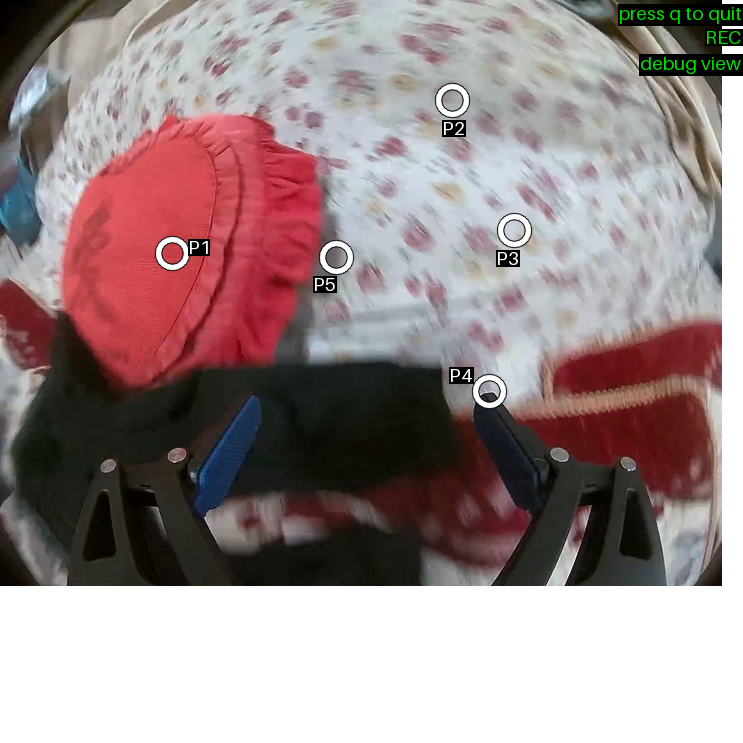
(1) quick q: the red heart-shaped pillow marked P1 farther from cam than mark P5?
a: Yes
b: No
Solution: b
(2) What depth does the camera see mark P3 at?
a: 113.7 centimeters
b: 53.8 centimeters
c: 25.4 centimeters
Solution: c
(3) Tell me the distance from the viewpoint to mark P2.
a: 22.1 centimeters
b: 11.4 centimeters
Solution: a
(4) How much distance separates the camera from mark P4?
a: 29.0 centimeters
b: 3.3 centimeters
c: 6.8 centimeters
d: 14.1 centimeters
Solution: a
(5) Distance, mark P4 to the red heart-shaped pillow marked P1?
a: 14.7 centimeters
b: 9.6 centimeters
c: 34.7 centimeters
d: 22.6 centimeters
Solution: c
